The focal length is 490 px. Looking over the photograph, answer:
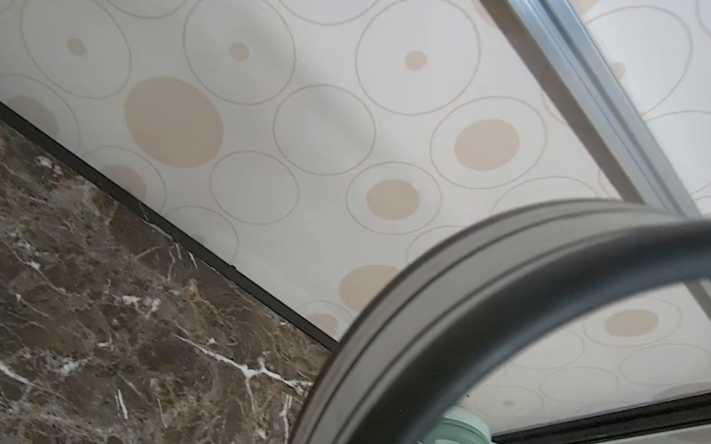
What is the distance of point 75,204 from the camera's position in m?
0.469

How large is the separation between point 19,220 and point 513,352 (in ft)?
1.601

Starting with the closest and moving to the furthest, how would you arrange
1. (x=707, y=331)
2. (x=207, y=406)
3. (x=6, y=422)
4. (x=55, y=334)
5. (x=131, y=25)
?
(x=6, y=422) → (x=55, y=334) → (x=131, y=25) → (x=207, y=406) → (x=707, y=331)

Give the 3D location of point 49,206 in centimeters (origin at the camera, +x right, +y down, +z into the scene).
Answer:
(-30.3, -1.4, 44.5)

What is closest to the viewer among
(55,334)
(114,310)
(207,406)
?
(55,334)

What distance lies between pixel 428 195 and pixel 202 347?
0.293 m

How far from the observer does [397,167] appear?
1.724 feet

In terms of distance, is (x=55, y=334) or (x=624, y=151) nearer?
(x=55, y=334)

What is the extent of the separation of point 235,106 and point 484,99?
234mm

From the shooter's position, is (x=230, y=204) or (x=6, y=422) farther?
(x=230, y=204)

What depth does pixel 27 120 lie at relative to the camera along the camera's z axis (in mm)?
488

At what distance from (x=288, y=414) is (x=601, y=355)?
44.1 cm

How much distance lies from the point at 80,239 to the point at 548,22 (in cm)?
44.5

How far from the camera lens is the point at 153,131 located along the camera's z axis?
1.650 feet

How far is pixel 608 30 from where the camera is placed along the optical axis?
42.1 cm

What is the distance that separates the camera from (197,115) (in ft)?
1.608

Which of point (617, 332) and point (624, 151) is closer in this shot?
point (624, 151)

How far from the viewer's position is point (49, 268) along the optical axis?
42.1 cm

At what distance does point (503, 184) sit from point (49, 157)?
470 millimetres

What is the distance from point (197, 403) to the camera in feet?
1.594

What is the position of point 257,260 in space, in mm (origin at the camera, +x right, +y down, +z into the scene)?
(-133, 49, 635)

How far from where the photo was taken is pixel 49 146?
1.568ft

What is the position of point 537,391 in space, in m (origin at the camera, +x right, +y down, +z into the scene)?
(0.278, 0.251, 0.802)
